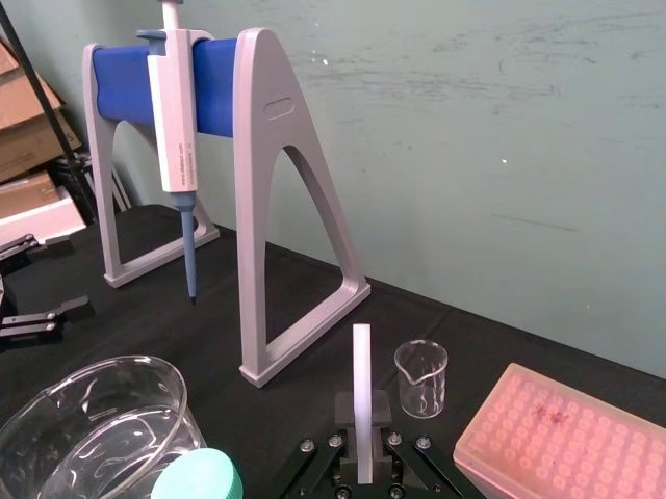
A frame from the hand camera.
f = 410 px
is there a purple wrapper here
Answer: no
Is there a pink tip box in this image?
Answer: yes
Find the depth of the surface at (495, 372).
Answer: 34.6 centimeters
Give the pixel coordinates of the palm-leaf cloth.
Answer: palm-leaf cloth not found
